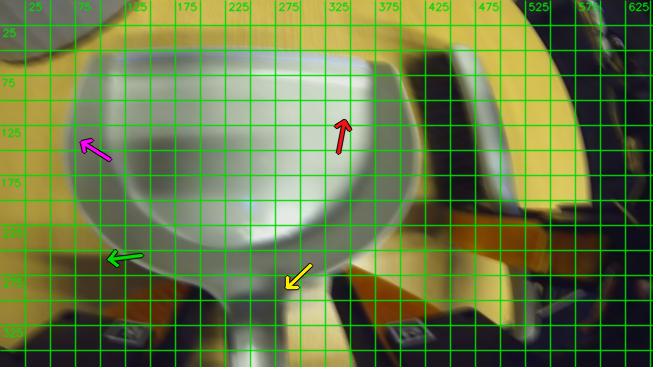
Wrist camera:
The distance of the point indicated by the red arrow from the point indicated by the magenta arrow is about 158 mm.
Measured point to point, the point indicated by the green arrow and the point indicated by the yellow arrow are 122 mm apart.
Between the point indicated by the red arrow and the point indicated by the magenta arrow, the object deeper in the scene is the point indicated by the red arrow.
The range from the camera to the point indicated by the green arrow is 135 mm.
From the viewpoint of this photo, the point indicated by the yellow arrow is 116 mm away.
